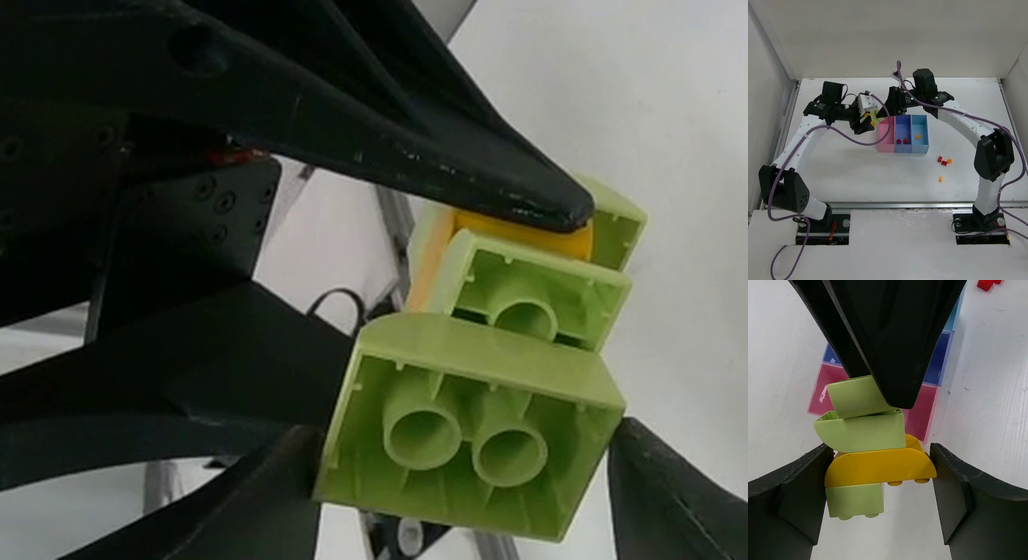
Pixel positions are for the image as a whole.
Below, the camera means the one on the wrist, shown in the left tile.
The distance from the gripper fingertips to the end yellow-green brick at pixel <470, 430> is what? It's 0.011 meters.
